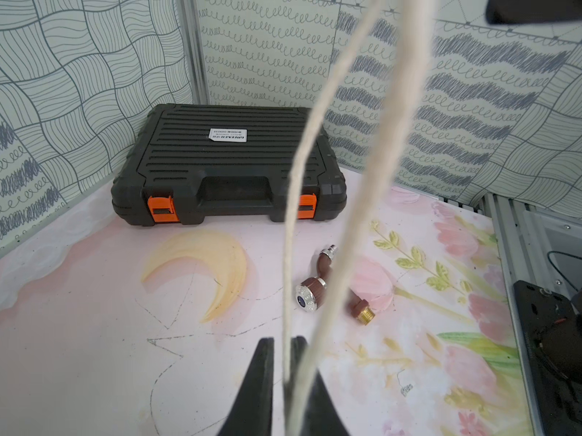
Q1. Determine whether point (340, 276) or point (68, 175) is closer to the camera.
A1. The closer one is point (340, 276).

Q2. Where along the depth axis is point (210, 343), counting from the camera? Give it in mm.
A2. About 308 millimetres.

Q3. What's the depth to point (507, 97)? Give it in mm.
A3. It's 436 millimetres away.

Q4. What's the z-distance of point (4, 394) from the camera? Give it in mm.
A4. I'd estimate 255 millimetres.

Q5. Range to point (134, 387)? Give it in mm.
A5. Close to 271 millimetres.

